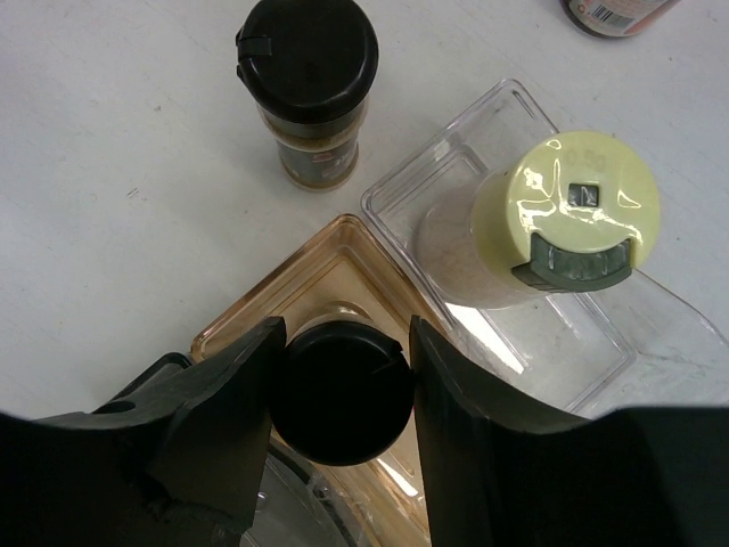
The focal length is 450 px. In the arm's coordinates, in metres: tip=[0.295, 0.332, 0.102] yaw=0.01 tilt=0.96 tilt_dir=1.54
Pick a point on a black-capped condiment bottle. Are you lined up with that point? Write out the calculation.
Black-capped condiment bottle: at (343, 393)
Spot straight below the gripper: (345, 330)
Error right in the image ≈ -0.001 m
Error up in the image ≈ -0.017 m
Image right, in the arm's axes = (cos(yaw), sin(yaw)) = (cos(0.01), sin(0.01)) = (1.000, 0.010)
Image up, in the arm's axes = (-sin(yaw), cos(yaw)) = (-0.010, 1.000)
Move = error right · image right + error up · image up = -0.001 · (1.000, 0.010) + (-0.017) · (-0.010, 1.000) = (-0.001, -0.017) m
New position = tip + move = (0.295, 0.332) + (-0.001, -0.017) = (0.294, 0.315) m
Length of the move = √((-0.001)² + (-0.017)²) = 0.017 m
Lined up (within 0.02 m)? 0.017 < 0.02, so yes
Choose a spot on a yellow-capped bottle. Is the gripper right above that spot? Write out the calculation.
Yellow-capped bottle: at (566, 218)
Spot straight below the gripper: (345, 330)
Error right in the image ≈ 0.062 m
Error up in the image ≈ 0.032 m
Image right, in the arm's axes = (cos(yaw), sin(yaw)) = (cos(0.01), sin(0.01)) = (1.000, 0.010)
Image up, in the arm's axes = (-sin(yaw), cos(yaw)) = (-0.010, 1.000)
Move = error right · image right + error up · image up = 0.062 · (1.000, 0.010) + 0.032 · (-0.010, 1.000) = (0.062, 0.033) m
New position = tip + move = (0.295, 0.332) + (0.062, 0.033) = (0.357, 0.365) m
Length of the move = √(0.062² + 0.033²) = 0.070 m
Lined up (within 0.02 m)? 0.070 ≥ 0.02, so no
